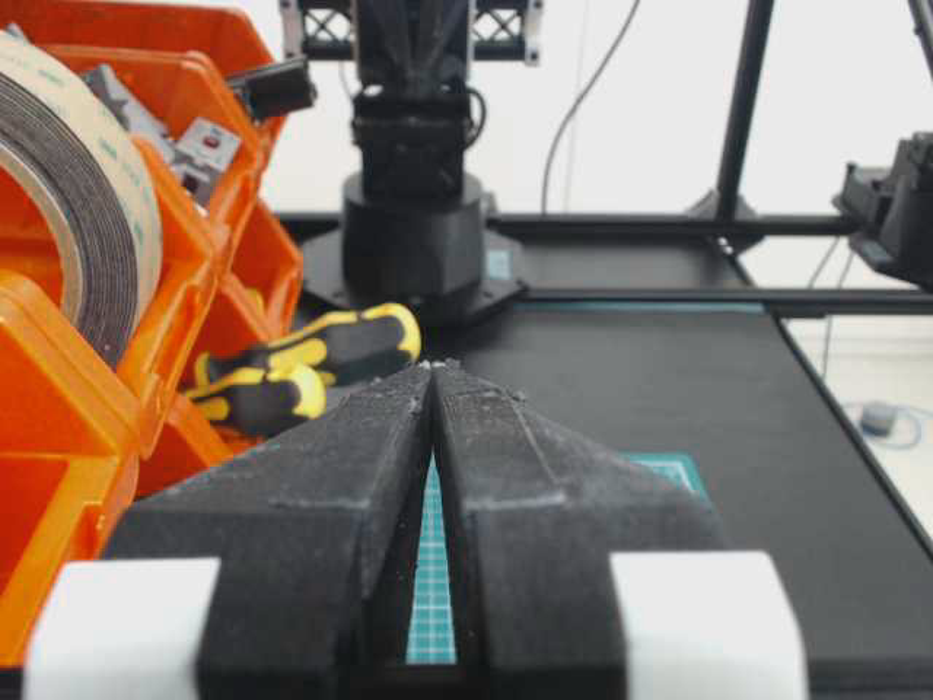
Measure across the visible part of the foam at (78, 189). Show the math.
Actual span ≈ 3.1 cm
Edge pixels: (37, 207), (143, 162)
Span in pixels = √((143 - 37)² + (207 - 162)²) = 115 px
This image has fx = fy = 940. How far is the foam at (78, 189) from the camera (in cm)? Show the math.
Depth = focal length · actual span / span in pixels = 940 · 3.1 / 115 = 25.3 cm
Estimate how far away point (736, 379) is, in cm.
72.9
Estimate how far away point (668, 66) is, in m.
1.825
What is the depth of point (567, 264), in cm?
91.3
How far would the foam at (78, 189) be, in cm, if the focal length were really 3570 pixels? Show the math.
Depth = focal length · actual span / span in pixels = 3570 · 3.1 / 115 = 96.2 cm
